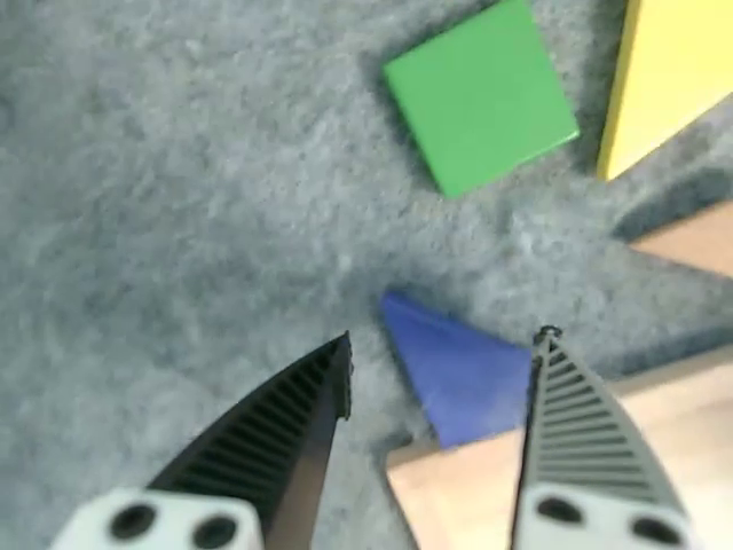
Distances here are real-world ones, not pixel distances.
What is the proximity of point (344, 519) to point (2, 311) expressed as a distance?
0.123 metres

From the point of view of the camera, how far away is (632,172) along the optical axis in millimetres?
133

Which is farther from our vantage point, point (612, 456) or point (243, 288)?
point (243, 288)

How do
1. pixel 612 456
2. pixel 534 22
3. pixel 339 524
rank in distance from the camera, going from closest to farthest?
pixel 612 456 → pixel 534 22 → pixel 339 524

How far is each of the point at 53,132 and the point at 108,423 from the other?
8.8 centimetres

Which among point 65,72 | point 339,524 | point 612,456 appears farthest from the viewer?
point 339,524

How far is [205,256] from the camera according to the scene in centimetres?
14.8

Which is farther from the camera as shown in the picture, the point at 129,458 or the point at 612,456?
the point at 129,458

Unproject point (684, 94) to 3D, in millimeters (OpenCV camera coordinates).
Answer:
(73, -42, 120)

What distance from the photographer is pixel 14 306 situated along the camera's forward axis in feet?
0.513

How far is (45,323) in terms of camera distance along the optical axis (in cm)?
15.7

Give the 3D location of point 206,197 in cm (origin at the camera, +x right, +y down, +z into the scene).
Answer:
(-4.4, -2.2, 14.4)

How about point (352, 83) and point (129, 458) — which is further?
point (129, 458)

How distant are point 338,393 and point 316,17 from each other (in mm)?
93

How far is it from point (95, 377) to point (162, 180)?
6.6 centimetres

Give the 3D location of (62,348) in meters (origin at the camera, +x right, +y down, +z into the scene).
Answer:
(-0.093, 0.022, 0.158)

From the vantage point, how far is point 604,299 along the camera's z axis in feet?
0.465

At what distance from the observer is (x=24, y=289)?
0.155 metres

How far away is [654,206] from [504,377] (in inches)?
2.34

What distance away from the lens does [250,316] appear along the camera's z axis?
0.496ft

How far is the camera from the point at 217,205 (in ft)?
0.473

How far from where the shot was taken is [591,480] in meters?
0.078

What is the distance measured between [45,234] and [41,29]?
0.056 metres
